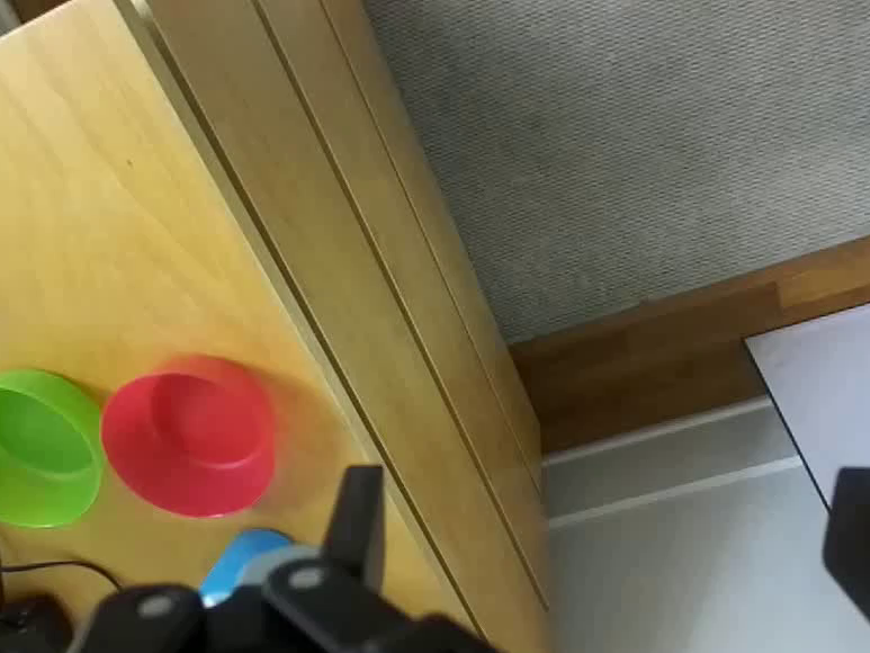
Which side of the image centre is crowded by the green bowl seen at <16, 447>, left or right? left
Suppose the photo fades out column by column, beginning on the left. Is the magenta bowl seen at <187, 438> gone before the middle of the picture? yes
